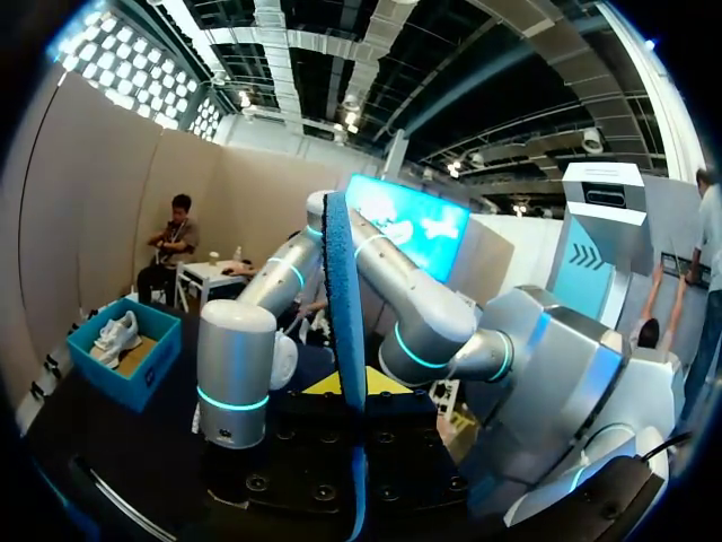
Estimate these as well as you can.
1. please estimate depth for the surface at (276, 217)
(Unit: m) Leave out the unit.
2.23
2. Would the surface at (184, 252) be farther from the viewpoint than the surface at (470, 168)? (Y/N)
N.
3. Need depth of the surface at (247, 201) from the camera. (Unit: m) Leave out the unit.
2.21
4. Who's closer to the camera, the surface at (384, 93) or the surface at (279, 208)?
surface at (279, 208)
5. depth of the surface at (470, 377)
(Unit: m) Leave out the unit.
0.44
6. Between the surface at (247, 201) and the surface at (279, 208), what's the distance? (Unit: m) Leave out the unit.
0.38
